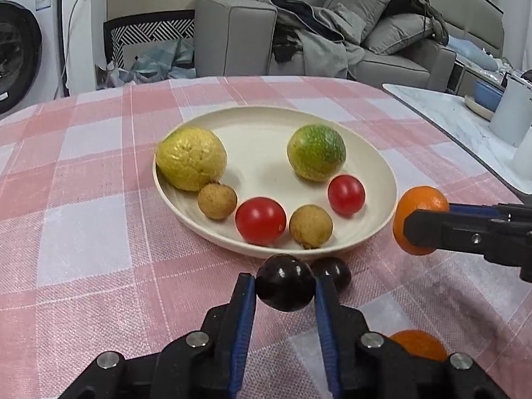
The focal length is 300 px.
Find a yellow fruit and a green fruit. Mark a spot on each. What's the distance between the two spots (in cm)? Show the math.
Yellow fruit: pixel (192, 157), depth ≈ 19.1 cm
Green fruit: pixel (315, 148), depth ≈ 22.1 cm
Offset across the image ≈ 8.6 cm
Depth offset = 22.1 − 19.1 = 3.0 cm
Distance = √(offset across the image² + depth offset²) = √(8.6² + 3.0²) = 9.1 cm
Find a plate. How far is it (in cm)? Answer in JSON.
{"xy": [253, 135], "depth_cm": 29.1}
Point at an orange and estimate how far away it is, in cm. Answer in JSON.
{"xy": [428, 198], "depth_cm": 14.9}
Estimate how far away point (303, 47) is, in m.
1.05
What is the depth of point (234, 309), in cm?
9.4
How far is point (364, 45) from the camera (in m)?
1.39
